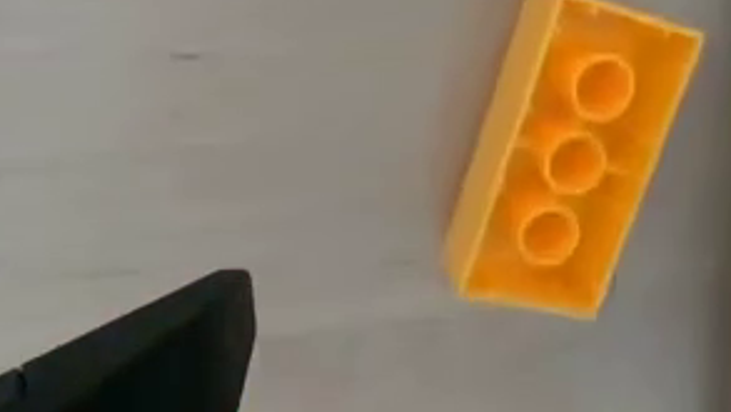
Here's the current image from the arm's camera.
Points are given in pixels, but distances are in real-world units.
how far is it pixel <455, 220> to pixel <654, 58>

Estimated: 6 cm.

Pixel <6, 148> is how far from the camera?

17 cm or so.

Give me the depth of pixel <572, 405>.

Close to 21 cm.

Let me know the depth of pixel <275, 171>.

I'd estimate 18 cm.

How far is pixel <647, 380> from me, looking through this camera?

It's roughly 21 cm from the lens.

